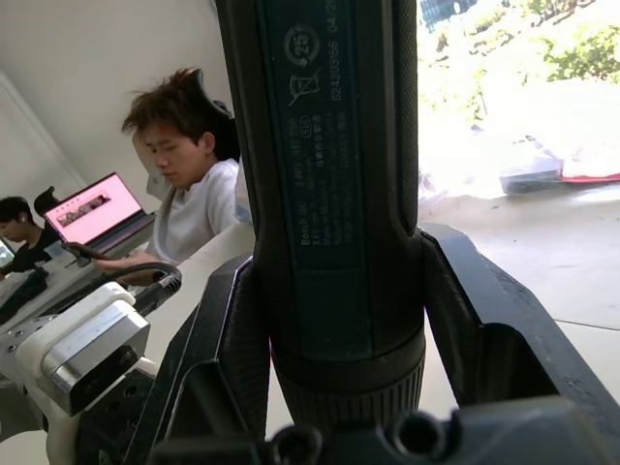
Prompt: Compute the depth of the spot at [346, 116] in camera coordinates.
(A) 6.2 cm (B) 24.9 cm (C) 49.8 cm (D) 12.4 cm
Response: A

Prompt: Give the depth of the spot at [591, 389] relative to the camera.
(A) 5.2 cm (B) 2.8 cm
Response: A

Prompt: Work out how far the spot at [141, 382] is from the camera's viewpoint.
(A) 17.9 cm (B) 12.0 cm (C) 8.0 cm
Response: A

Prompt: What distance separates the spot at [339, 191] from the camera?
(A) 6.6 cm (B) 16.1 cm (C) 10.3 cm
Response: A

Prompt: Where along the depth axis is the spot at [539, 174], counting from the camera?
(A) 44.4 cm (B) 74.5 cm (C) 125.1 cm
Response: A

